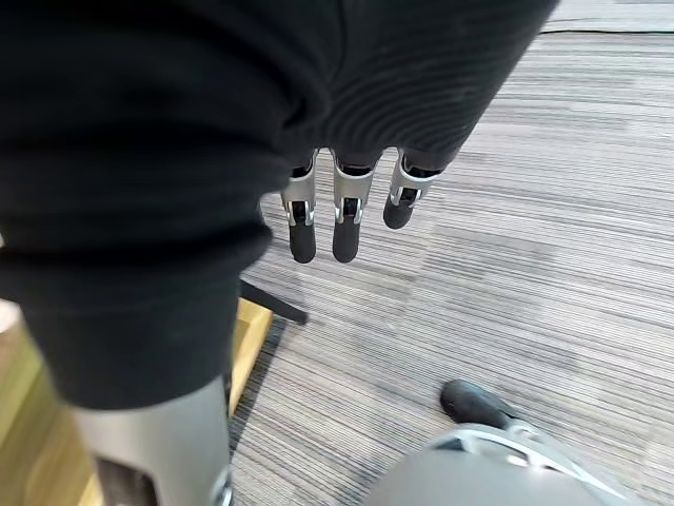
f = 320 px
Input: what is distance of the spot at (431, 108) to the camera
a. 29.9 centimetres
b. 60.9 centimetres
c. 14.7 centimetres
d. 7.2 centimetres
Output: d
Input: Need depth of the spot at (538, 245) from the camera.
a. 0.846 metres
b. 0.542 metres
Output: b
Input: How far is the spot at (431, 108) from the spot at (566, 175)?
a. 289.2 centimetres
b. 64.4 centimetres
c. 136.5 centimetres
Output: b
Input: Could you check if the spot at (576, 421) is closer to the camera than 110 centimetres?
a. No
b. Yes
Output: b
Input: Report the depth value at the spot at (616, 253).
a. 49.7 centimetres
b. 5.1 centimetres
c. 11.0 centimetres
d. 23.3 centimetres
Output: a
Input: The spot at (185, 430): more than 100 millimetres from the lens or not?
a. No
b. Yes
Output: a
